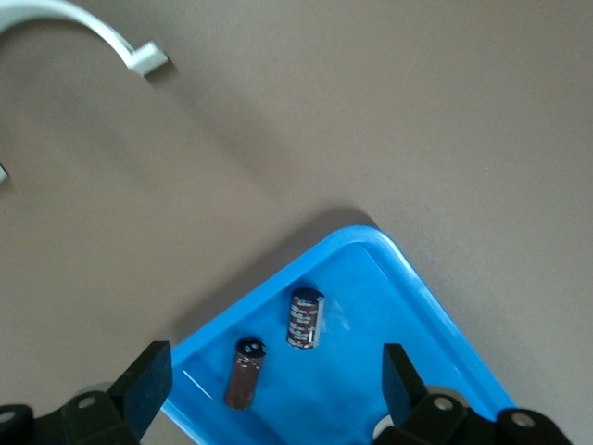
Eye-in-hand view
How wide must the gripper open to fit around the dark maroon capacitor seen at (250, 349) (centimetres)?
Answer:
2.3 centimetres
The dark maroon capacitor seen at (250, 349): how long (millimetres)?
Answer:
64 millimetres
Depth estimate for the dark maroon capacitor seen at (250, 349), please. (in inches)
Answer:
12.8 inches
